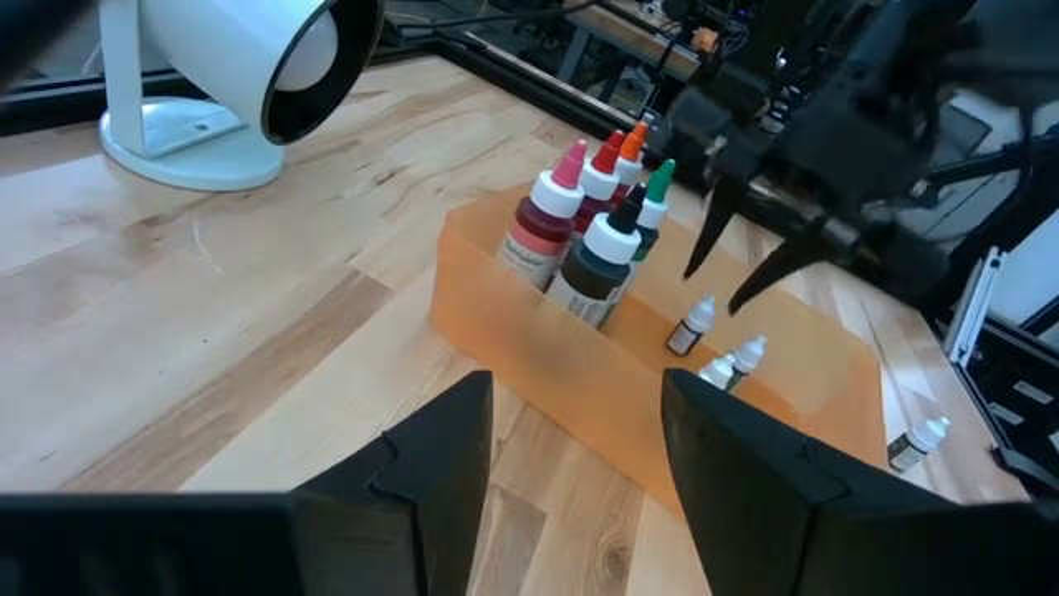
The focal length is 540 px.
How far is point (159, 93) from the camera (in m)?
0.384
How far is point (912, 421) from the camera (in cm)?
47.4
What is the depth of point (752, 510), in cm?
6.9
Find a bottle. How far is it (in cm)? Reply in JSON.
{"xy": [541, 229], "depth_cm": 30.9}
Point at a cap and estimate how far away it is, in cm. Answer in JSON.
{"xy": [748, 355], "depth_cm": 36.0}
